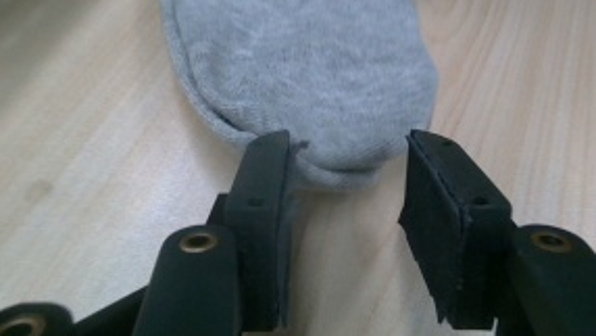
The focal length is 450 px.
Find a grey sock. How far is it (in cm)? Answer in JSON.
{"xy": [301, 61], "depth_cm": 12.3}
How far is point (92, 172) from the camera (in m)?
0.115
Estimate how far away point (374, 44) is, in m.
0.133
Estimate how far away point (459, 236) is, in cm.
6.9
